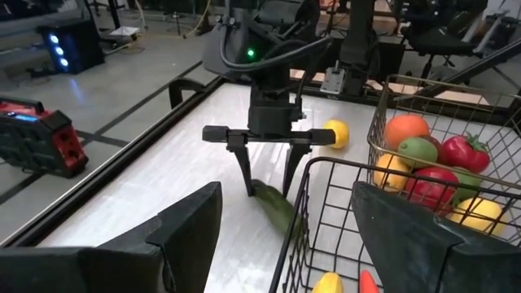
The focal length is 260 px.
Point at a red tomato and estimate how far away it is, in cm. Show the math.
Location: (467, 155)
Edge pixels: (447, 160), (484, 149)
Span in pixels = √((484 - 447)² + (160 - 149)²) = 39 px
True span ≈ 6.0 cm
Distance from the camera = focal length × true span / span in pixels = 260 × 6.0 / 39 = 40.0 cm
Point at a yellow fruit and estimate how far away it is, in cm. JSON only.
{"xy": [485, 207], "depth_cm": 31.8}
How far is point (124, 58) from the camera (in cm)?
326.1
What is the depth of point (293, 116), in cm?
31.7
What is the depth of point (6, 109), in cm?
144.5
